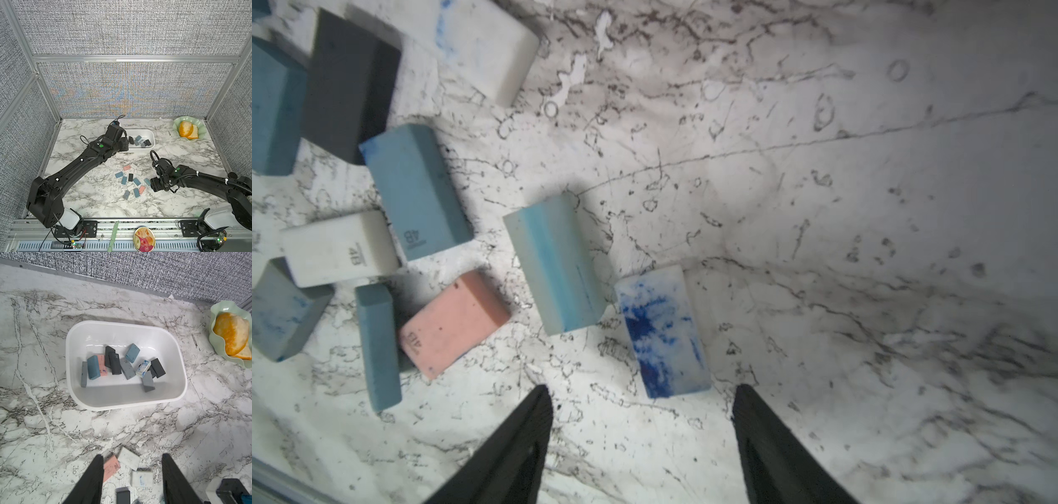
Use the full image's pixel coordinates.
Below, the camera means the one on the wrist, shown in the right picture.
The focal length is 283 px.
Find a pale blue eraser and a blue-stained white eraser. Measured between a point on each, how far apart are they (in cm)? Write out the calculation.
Pale blue eraser: pixel (556, 266), depth ≈ 10.0 cm
Blue-stained white eraser: pixel (662, 331), depth ≈ 10.4 cm
Gap in the image plane ≈ 4.4 cm
Depth gap = 10.4 - 10.0 = 0.4 cm
Total distance = sqrt(gap in the image plane^2 + depth gap^2) = sqrt(4.4^2 + 0.4^2) = 4.4 cm
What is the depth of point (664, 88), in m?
0.097
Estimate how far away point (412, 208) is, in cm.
10.9
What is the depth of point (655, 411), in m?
0.122
